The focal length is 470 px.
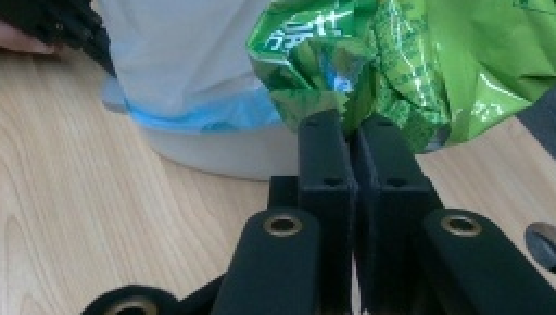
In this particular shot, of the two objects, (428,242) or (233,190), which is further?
(233,190)

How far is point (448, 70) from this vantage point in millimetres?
131

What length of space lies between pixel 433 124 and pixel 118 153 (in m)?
0.303

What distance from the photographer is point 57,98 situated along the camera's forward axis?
1.311 feet

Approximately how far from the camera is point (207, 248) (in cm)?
34.9

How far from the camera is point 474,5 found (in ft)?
0.422

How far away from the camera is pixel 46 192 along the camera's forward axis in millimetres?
351

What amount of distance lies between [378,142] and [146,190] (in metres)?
0.299

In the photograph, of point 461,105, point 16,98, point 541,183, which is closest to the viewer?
point 461,105

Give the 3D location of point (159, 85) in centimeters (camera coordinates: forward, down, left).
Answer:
(29.5, -4.5, 7.3)

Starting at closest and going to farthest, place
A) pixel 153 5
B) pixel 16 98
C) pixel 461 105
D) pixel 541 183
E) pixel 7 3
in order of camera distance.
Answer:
1. pixel 461 105
2. pixel 153 5
3. pixel 7 3
4. pixel 16 98
5. pixel 541 183

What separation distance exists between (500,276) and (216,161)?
0.316 meters

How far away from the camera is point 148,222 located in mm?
351

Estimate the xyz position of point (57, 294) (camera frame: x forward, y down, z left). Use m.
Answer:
(0.312, 0.087, 0.140)

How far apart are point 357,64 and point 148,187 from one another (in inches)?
11.03

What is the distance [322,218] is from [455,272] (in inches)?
0.95

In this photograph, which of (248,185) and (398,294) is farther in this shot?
(248,185)

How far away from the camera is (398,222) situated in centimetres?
7.8

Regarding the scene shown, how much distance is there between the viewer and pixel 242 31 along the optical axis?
9.63 inches

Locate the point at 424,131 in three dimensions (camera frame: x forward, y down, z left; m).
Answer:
(0.133, -0.007, -0.042)

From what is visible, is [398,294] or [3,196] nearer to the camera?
[398,294]

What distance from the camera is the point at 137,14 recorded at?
247 millimetres

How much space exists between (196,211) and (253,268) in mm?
307
